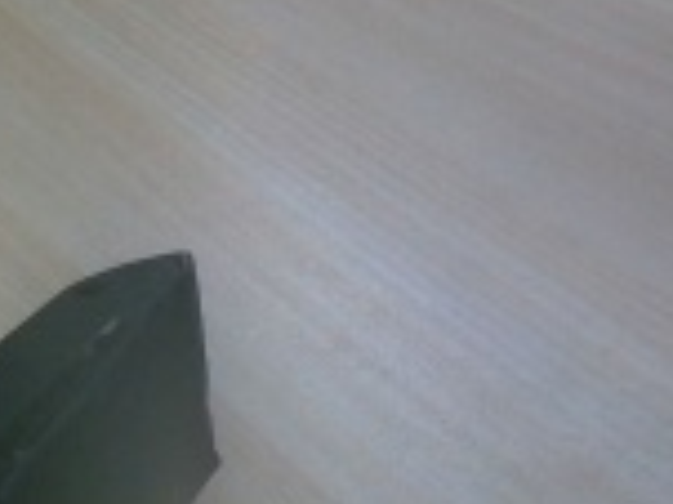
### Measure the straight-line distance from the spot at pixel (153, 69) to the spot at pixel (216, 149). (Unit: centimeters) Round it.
3

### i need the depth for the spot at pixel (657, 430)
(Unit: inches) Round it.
6

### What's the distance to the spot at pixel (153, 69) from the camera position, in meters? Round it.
0.21

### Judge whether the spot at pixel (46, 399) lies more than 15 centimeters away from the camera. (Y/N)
N

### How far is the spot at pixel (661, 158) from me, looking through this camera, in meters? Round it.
0.17

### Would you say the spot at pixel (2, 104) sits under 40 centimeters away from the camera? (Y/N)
Y

